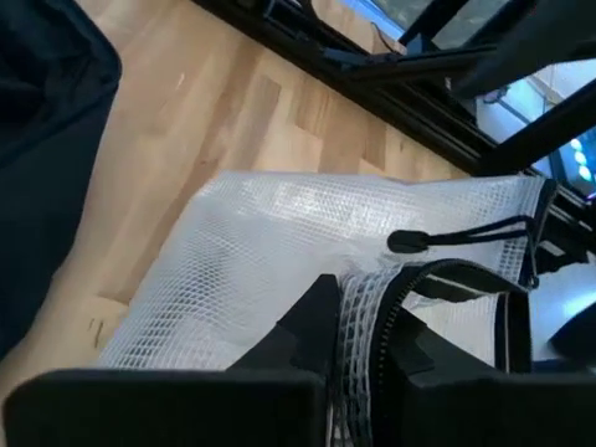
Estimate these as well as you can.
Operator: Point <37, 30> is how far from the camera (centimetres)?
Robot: approx. 24.7 cm
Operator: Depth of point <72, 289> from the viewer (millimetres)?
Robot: approx. 238 mm
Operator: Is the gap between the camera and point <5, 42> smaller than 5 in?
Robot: no
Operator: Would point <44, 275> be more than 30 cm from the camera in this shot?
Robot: no
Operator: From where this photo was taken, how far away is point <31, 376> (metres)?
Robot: approx. 0.209 m
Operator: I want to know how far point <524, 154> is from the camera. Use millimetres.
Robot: approx. 514 mm
